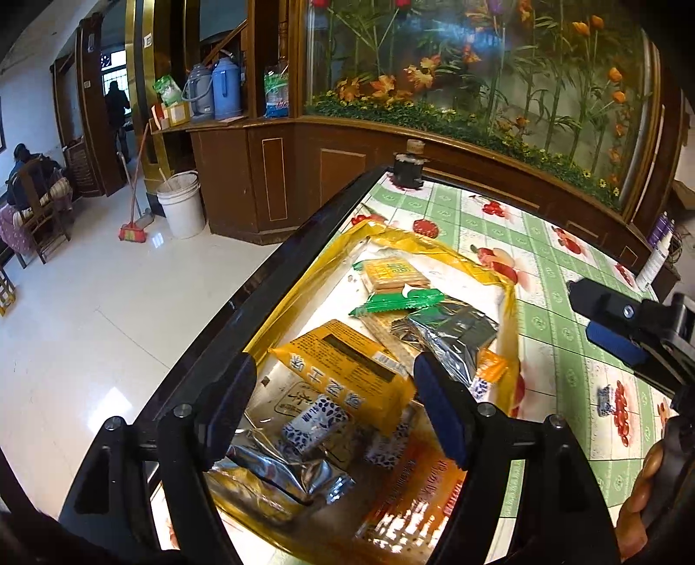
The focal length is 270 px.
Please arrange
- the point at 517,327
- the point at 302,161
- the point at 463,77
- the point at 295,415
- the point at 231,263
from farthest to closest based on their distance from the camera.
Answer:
1. the point at 231,263
2. the point at 302,161
3. the point at 463,77
4. the point at 517,327
5. the point at 295,415

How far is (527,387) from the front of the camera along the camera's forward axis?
0.644ft

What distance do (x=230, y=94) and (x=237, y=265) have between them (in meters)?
0.96

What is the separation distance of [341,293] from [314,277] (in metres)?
0.05

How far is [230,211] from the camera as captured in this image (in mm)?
1455

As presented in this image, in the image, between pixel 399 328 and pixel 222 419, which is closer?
pixel 222 419

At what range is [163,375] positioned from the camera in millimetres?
940

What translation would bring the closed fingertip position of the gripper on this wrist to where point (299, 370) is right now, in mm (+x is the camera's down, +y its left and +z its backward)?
(20, 23, -37)

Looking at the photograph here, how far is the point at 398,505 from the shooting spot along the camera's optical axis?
117mm

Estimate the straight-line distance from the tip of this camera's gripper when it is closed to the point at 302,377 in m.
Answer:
0.05

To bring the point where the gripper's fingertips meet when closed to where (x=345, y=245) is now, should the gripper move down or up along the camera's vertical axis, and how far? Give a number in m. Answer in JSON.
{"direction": "up", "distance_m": 0.074}

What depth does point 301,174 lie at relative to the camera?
132.2 cm

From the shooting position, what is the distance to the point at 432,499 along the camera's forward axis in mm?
116

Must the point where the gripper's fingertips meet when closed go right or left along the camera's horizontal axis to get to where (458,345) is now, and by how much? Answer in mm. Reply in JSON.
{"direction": "right", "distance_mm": 79}

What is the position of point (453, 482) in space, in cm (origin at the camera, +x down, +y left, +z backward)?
(12.4, -7.4, -12.2)

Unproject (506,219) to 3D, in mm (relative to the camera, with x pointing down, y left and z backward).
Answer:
(-127, -332, -430)

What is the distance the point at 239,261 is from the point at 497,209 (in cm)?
132.9

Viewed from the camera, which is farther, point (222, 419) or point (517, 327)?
point (517, 327)

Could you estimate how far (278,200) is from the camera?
1.41 m

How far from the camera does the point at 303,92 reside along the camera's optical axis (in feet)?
3.46

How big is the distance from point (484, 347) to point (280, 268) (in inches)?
8.69

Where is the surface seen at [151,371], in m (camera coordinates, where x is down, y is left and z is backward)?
(0.382, 0.811, -0.943)

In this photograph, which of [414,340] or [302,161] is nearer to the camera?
[414,340]

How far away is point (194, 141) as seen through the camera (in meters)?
1.20

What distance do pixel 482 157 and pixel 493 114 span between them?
0.748 ft

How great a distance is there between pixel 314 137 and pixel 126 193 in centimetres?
262.0

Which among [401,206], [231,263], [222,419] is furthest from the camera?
[231,263]
